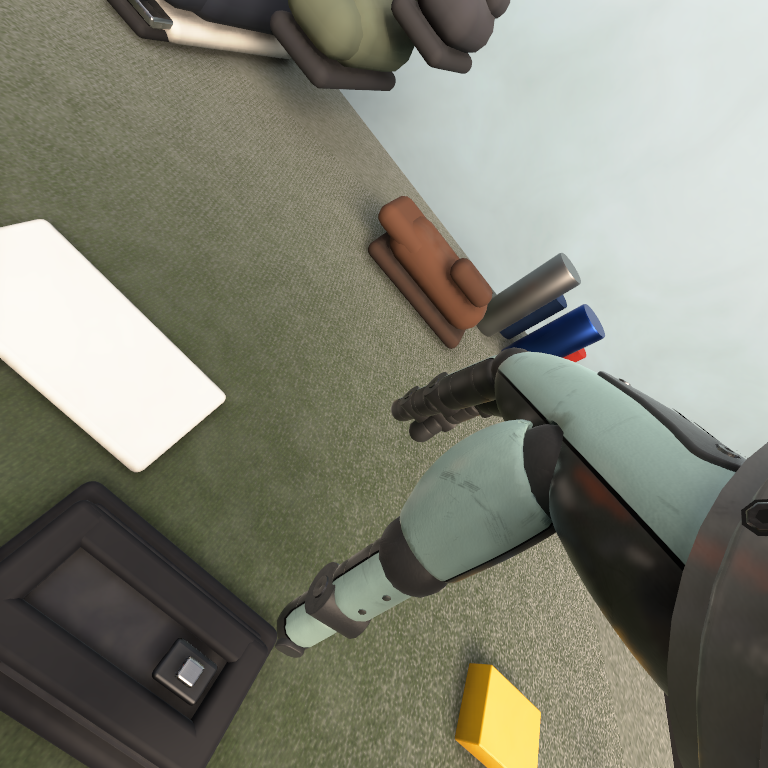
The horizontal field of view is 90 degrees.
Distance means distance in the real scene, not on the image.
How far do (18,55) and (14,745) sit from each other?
2.395 ft

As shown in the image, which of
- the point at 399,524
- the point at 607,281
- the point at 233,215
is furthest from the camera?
the point at 607,281

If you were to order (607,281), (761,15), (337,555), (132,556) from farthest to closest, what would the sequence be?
1. (607,281)
2. (761,15)
3. (337,555)
4. (132,556)

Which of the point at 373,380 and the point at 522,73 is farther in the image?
the point at 522,73

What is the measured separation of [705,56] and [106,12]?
4.770 ft

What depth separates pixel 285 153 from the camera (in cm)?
78.3

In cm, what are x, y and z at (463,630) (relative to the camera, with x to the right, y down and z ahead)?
(11.9, 37.0, 57.4)

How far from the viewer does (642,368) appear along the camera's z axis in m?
1.605

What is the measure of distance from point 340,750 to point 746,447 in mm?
2004

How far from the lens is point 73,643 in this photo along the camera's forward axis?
27.7 centimetres

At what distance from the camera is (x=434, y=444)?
0.712 metres

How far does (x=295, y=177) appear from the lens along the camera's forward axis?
2.531ft

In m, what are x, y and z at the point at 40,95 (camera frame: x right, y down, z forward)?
(-0.431, -0.362, 0.480)

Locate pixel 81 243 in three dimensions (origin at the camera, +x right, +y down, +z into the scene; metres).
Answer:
(-0.347, -0.161, 0.438)

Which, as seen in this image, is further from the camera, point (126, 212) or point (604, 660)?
point (604, 660)

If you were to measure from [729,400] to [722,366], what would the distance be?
0.550 feet

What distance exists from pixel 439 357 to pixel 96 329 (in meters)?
0.620

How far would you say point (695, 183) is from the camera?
4.007ft

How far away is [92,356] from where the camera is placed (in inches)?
15.08

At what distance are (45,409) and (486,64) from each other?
60.88 inches

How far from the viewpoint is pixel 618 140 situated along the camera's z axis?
1.235m

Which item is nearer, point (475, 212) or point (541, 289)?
point (541, 289)

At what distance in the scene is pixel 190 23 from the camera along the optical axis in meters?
0.680
